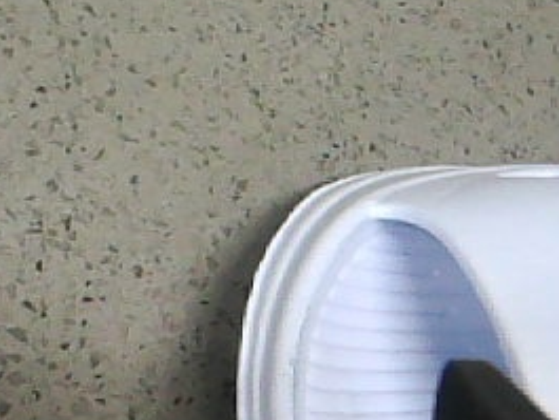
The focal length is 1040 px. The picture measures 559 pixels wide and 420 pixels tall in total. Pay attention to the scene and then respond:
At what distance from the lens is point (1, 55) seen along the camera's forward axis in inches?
8.59

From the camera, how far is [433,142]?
26.5 cm

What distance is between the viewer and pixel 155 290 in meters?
0.216

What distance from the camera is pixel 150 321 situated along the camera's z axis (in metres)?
0.213

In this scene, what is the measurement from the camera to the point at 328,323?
206 millimetres

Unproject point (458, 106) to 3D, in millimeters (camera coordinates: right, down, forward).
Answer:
(47, -27, 274)

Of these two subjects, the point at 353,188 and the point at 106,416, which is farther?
the point at 353,188

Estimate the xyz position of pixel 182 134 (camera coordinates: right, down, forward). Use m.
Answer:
(-0.022, -0.017, 0.232)

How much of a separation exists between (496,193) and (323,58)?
6.2 centimetres

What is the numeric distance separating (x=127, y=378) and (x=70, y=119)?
0.185ft

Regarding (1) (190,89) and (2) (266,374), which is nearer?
(2) (266,374)

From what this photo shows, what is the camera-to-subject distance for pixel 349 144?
0.253 meters

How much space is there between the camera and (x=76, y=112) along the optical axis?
222mm

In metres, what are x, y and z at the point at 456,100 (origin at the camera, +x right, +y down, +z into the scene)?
(0.046, -0.029, 0.274)

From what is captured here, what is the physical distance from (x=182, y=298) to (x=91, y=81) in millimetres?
52

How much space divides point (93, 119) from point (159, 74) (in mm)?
21

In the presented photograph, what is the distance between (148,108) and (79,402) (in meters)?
0.067

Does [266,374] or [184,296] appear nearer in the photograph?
[266,374]

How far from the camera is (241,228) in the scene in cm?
23.1

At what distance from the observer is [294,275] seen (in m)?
0.200
